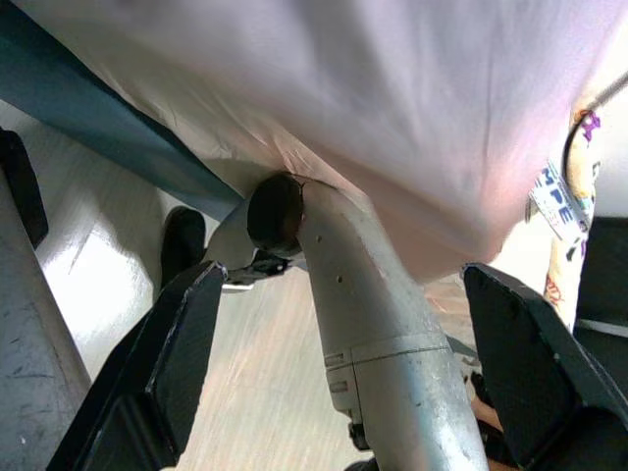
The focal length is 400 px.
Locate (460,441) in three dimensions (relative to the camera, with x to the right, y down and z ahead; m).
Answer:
(0.075, 0.109, 0.206)

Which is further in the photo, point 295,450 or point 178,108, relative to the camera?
point 295,450

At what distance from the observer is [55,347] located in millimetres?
141

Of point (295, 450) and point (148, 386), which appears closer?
point (148, 386)

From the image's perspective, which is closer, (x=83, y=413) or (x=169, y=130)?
(x=83, y=413)

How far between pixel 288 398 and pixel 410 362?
64.8cm

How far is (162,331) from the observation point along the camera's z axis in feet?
0.257

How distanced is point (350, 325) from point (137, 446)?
0.195 metres

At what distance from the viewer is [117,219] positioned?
59.6cm

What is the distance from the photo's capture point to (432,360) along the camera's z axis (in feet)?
0.751

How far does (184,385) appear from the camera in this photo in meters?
0.081

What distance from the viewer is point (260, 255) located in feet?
1.330

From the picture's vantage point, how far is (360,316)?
0.828 ft

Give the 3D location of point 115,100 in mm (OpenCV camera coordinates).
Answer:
(-169, -110, 336)

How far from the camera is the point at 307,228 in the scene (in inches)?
12.46

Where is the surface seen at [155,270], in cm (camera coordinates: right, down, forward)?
(-25.4, 6.1, 63.1)

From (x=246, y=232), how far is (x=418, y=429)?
255 millimetres

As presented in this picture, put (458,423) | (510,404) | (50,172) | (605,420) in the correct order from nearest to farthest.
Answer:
(605,420)
(510,404)
(458,423)
(50,172)

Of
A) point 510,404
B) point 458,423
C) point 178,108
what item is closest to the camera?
point 510,404

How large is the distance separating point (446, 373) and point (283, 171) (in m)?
0.203

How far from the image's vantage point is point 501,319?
92 millimetres

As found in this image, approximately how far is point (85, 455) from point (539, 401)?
8.0cm

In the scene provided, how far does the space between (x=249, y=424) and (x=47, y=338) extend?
0.676 metres
